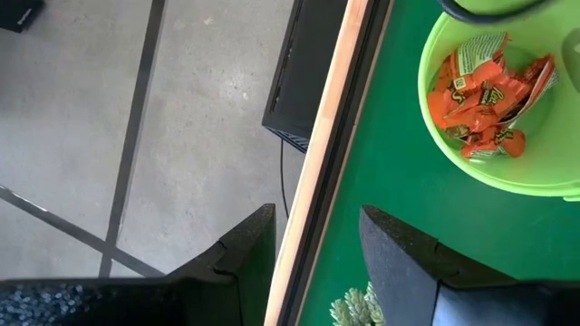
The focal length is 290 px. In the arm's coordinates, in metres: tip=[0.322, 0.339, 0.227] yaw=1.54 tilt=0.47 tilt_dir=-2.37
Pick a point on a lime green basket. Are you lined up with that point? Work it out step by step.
Lime green basket: pixel (542, 173)
Where the gripper would land: (373, 177)
Error right in the image ≈ 0.124 m
Error up in the image ≈ 0.011 m
Image right, in the arm's axes = (cos(yaw), sin(yaw)) = (cos(1.54), sin(1.54)) = (0.031, 1.000)
Image up, in the arm's axes = (-sin(yaw), cos(yaw)) = (-1.000, 0.031)
Move = error right × image right + error up × image up = 0.124 × (0.031, 1.000) + 0.011 × (-1.000, 0.031) = (-0.007, 0.124) m
Target = tip + move = (0.322, 0.339) + (-0.007, 0.124) = (0.315, 0.463) m
Length of the move = √((-0.007)² + 0.124²) = 0.124 m
Lined up (within 0.02 m)? 0.124 ≥ 0.02, so no
